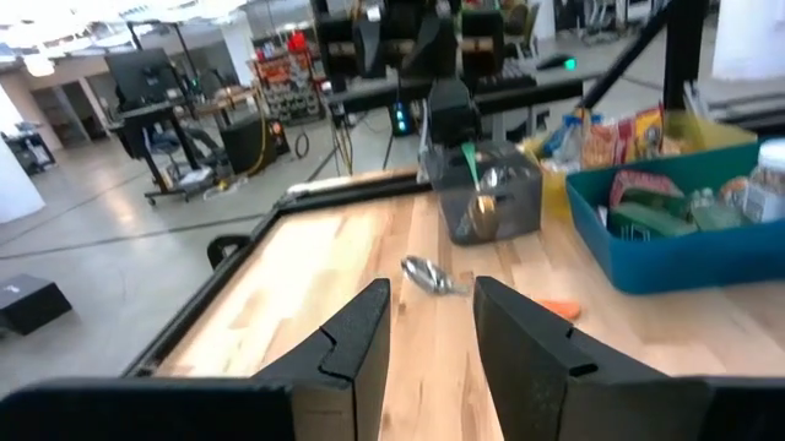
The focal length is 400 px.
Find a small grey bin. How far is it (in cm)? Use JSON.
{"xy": [516, 194], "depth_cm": 50.3}
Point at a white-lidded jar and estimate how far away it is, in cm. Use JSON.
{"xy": [764, 201], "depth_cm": 35.8}
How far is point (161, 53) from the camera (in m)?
3.940
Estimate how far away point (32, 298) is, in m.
2.546
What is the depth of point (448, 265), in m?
0.507
